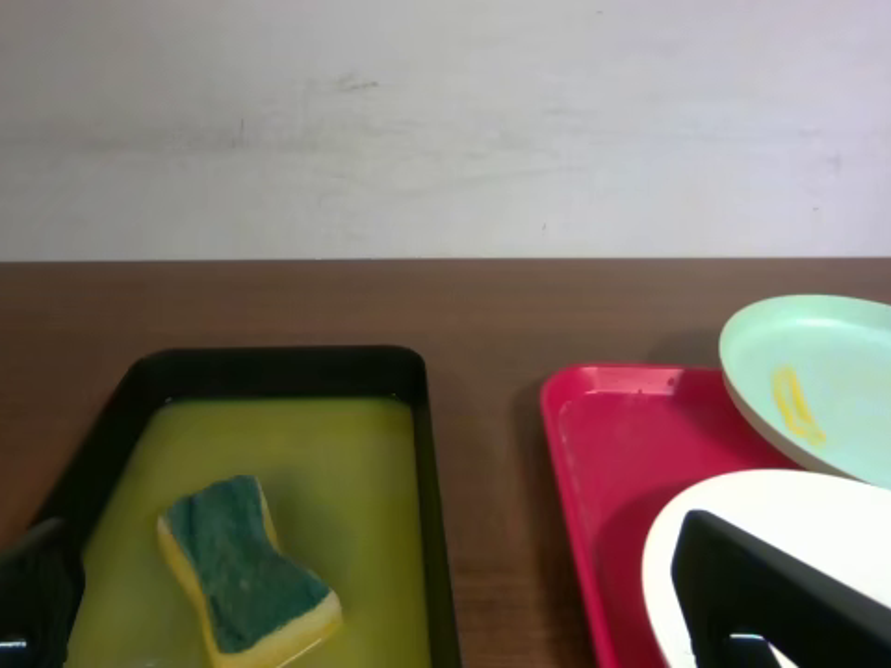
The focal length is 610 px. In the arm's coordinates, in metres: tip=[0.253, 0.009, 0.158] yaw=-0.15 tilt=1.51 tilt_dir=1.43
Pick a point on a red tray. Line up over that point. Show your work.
Red tray: pixel (650, 433)
Where the gripper would land: below the image
Error right in the image ≈ 0.164 m
Error up in the image ≈ 0.230 m
Image right, in the arm's axes = (cos(yaw), sin(yaw)) = (cos(-0.15), sin(-0.15)) = (0.989, -0.149)
Image up, in the arm's axes = (-sin(yaw), cos(yaw)) = (0.149, 0.989)
Move = error right * image right + error up * image up = 0.164 * (0.989, -0.149) + 0.230 * (0.149, 0.989) = (0.196, 0.203) m
Target = tip + move = (0.253, 0.009) + (0.196, 0.203) = (0.449, 0.212) m
Distance to move = sqrt(0.196^2 + 0.203^2) = 0.282 m
Lined up before the move (within 0.02 m)? 0.282 >= 0.02, so no
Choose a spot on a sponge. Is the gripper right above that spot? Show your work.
Sponge: pixel (266, 605)
Where the gripper would land: below the image
Error right in the image ≈ -0.049 m
Error up in the image ≈ 0.093 m
Image right, in the arm's axes = (cos(yaw), sin(yaw)) = (cos(-0.15), sin(-0.15)) = (0.989, -0.149)
Image up, in the arm's axes = (-sin(yaw), cos(yaw)) = (0.149, 0.989)
Move = error right * image right + error up * image up = -0.049 * (0.989, -0.149) + 0.093 * (0.149, 0.989) = (-0.035, 0.099) m
Target = tip + move = (0.253, 0.009) + (-0.035, 0.099) = (0.218, 0.108) m
Distance to move = sqrt((-0.035)^2 + 0.099^2) = 0.105 m
Lined up (within 0.02 m)? 0.105 >= 0.02, so no
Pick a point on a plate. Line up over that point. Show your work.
Plate: pixel (849, 370)
Where the gripper would land: below the image
Error right in the image ≈ 0.311 m
Error up in the image ≈ 0.273 m
Image right, in the arm's axes = (cos(yaw), sin(yaw)) = (cos(-0.15), sin(-0.15)) = (0.989, -0.149)
Image up, in the arm's axes = (-sin(yaw), cos(yaw)) = (0.149, 0.989)
Move = error right * image right + error up * image up = 0.311 * (0.989, -0.149) + 0.273 * (0.149, 0.989) = (0.348, 0.224) m
Target = tip + move = (0.253, 0.009) + (0.348, 0.224) = (0.601, 0.233) m
Distance to move = sqrt(0.348^2 + 0.224^2) = 0.414 m
Lined up before the move (within 0.02 m)? 0.414 >= 0.02, so no
